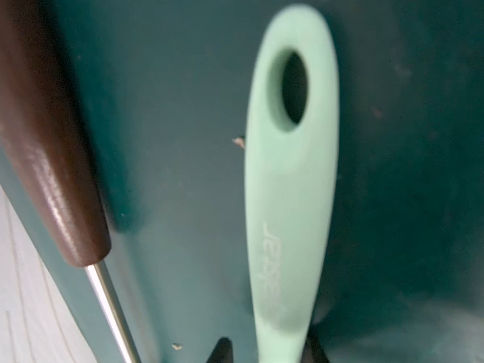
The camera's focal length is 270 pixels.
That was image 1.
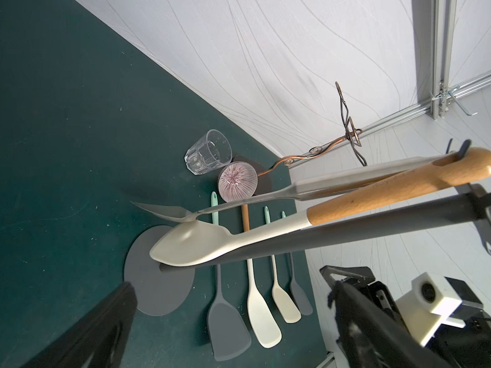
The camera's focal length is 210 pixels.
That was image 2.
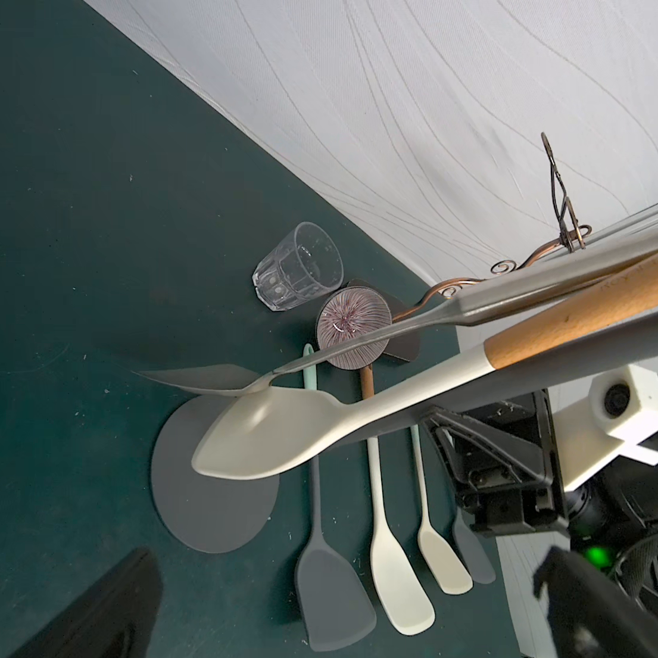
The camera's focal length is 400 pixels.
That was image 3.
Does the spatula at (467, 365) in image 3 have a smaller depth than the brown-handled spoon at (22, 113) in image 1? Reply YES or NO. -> NO.
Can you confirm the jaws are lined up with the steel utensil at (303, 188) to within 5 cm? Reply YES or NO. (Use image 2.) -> NO.
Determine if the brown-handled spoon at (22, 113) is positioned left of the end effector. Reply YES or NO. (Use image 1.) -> YES.
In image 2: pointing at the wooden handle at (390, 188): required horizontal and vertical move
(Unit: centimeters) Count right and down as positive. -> [11.7, -1.1]
